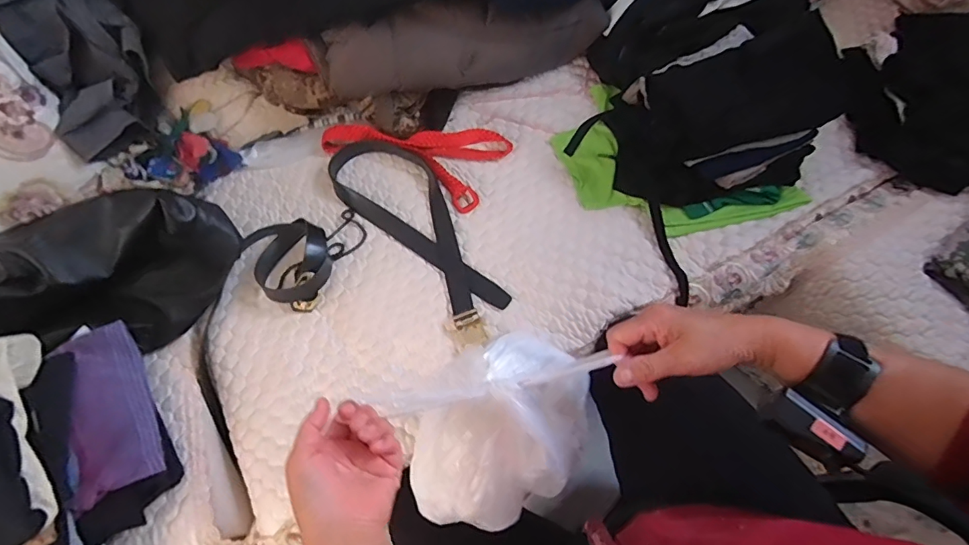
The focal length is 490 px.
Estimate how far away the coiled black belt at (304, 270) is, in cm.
76.2
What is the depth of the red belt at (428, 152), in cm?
85.2
